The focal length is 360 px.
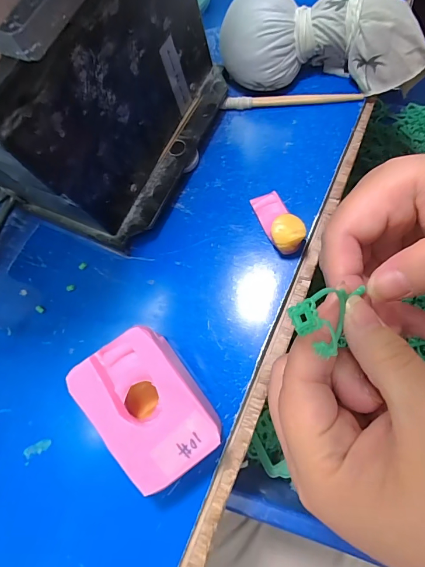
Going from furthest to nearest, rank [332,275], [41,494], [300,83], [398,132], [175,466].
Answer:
1. [398,132]
2. [300,83]
3. [41,494]
4. [175,466]
5. [332,275]

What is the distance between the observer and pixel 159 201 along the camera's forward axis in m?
0.234

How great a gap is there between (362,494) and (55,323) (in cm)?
20.0

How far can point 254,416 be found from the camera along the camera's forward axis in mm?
204

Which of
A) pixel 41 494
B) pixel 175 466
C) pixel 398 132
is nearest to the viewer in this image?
pixel 175 466

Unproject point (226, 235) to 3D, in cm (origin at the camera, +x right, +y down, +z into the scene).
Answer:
(1.0, -3.2, 23.4)

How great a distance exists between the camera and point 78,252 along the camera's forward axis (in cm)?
25.1

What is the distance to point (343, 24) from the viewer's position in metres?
0.217

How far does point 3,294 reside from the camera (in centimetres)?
25.4

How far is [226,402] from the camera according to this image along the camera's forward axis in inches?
8.04

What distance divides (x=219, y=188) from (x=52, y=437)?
0.604ft

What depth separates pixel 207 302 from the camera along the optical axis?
8.77 inches

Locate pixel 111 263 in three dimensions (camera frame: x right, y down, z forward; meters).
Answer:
(-0.067, -0.014, 0.244)

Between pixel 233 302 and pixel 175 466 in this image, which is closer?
pixel 175 466

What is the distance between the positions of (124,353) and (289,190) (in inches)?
5.73

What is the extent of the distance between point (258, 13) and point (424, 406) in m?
0.240

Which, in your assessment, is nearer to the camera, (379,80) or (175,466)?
(175,466)

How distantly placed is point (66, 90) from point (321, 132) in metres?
0.166

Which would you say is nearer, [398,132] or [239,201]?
[239,201]

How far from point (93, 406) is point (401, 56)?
283 millimetres

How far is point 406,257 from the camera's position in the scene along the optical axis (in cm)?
12.9

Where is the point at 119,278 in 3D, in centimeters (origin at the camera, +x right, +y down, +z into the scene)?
(-6.0, -0.4, 24.1)

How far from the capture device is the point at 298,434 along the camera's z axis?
0.413 feet
